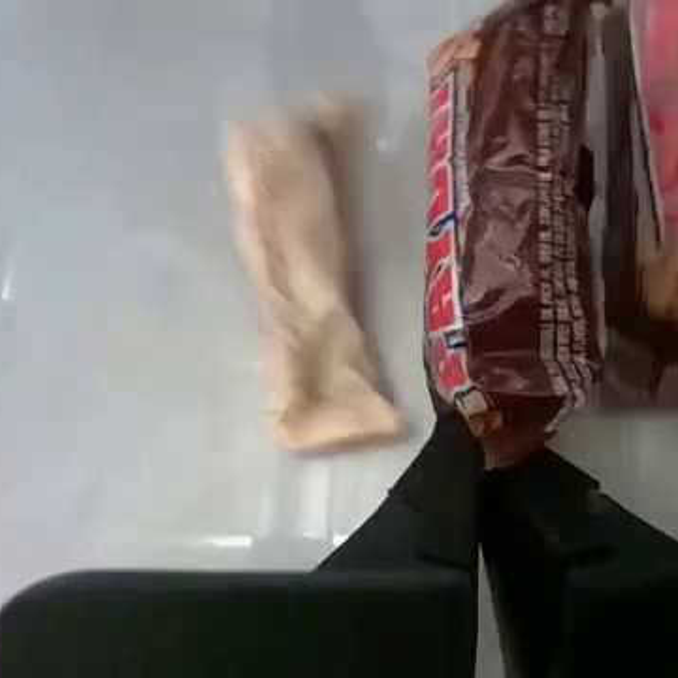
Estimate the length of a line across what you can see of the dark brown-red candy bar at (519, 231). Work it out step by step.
True span: about 2.5 cm
Opposite edges: (429, 234), (585, 230)
Span in the image = sqrt((585 - 429)^2 + (234 - 230)^2) = 156 px
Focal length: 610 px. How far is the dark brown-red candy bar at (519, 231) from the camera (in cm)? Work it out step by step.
Depth = focal length * true span / span in the image = 610 * 2.5 / 156 = 9.8 cm
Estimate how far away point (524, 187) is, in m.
0.094
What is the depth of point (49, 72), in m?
0.191
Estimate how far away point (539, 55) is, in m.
0.098
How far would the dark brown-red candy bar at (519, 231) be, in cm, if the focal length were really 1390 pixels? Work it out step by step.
Depth = focal length * true span / span in the image = 1390 * 2.5 / 156 = 22.3 cm
